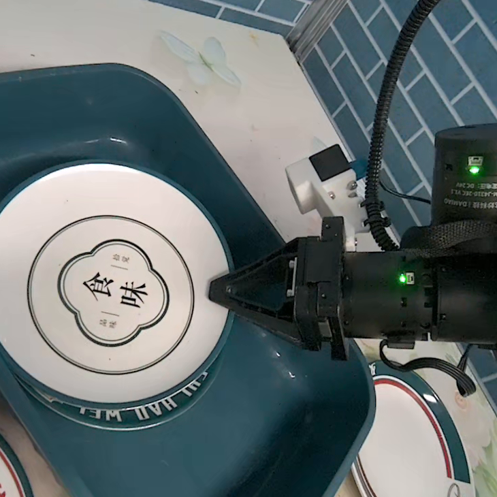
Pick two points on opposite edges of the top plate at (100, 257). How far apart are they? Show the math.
Physical size ~ 16.6 cm
Edge pixels: (100, 404), (103, 163)
Apparent size = sqrt((103 - 100)**2 + (404 - 163)**2) = 241 px
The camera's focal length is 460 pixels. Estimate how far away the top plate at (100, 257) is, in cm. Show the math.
Depth = focal length * physical size / apparent size = 460 * 16.6 / 241 = 31.7 cm
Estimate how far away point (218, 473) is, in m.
0.353
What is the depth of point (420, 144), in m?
0.697
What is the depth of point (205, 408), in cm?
37.1
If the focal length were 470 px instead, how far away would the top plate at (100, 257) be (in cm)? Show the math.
Depth = focal length * physical size / apparent size = 470 * 16.6 / 241 = 32.4 cm
